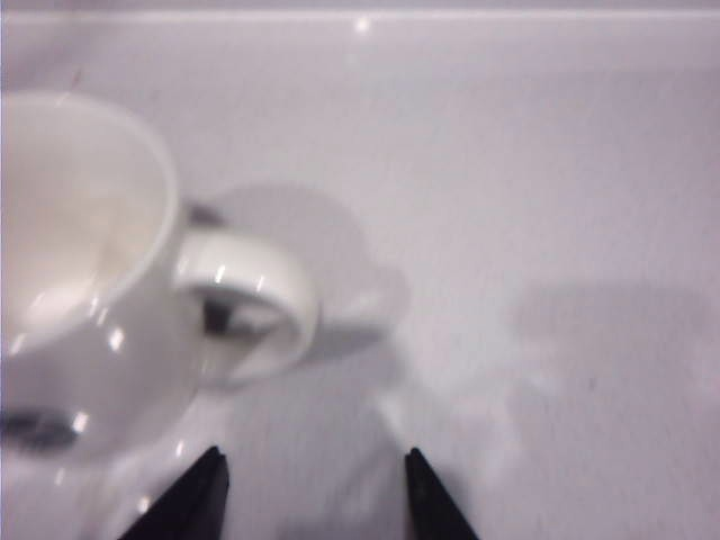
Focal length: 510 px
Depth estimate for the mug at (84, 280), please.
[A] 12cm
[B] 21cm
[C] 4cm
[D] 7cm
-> [B]
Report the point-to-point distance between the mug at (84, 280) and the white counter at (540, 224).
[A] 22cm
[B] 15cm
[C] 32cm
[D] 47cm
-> [A]
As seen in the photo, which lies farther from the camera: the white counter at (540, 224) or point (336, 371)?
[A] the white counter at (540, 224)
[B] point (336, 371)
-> [A]
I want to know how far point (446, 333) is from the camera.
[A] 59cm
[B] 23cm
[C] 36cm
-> [B]
